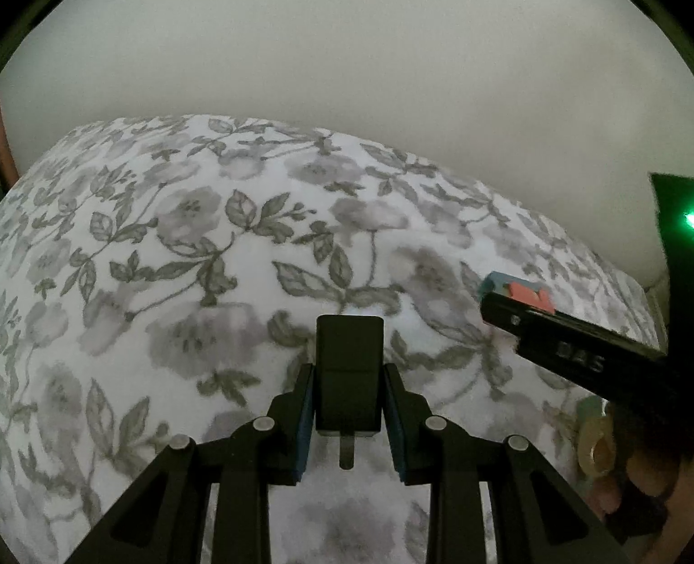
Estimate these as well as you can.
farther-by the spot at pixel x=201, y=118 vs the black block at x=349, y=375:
19.8 centimeters
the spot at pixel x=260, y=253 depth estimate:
19.5 centimeters
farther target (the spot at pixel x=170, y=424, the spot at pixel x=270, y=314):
the spot at pixel x=270, y=314
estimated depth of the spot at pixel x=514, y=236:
27.4 centimeters
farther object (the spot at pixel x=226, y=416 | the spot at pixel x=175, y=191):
the spot at pixel x=175, y=191
